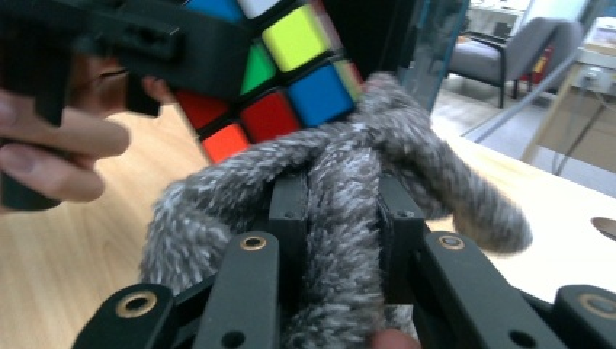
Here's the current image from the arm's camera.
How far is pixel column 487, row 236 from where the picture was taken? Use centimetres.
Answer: Close to 12.4 centimetres.
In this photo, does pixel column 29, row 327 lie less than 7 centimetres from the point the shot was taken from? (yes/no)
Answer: no
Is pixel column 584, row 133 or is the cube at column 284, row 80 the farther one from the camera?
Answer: Pixel column 584, row 133 is further away.
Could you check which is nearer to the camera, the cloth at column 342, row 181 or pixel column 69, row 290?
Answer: That would be the cloth at column 342, row 181.
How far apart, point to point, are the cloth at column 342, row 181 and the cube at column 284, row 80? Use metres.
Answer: That's roughly 0.039 metres.
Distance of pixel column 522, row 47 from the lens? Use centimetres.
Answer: Roughly 279.7 centimetres.
